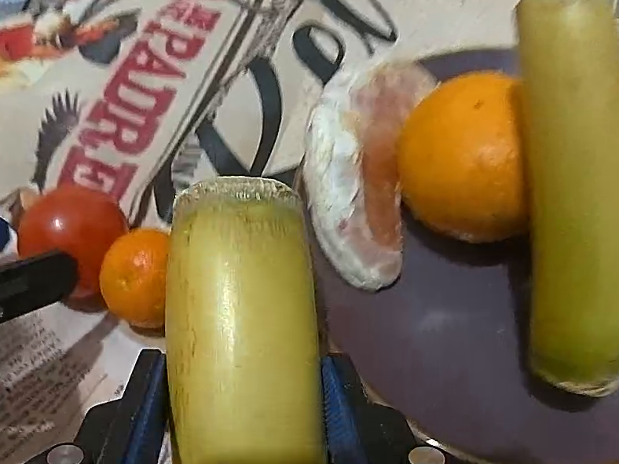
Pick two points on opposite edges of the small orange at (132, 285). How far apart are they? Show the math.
Actual size ≈ 3.5 cm
Edge pixels: (130, 323), (136, 229)
Size in pixels = √((136 - 130)² + (323 - 229)²) = 94 px
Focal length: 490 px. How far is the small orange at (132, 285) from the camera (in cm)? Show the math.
Distance = focal length × actual size / size in pixels = 490 × 3.5 / 94 = 18.2 cm
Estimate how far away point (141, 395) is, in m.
0.10
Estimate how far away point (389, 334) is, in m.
0.15
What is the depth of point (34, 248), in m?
0.18
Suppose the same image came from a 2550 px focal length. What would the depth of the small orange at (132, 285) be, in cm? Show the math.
Distance = focal length × actual size / size in pixels = 2550 × 3.5 / 94 = 94.9 cm
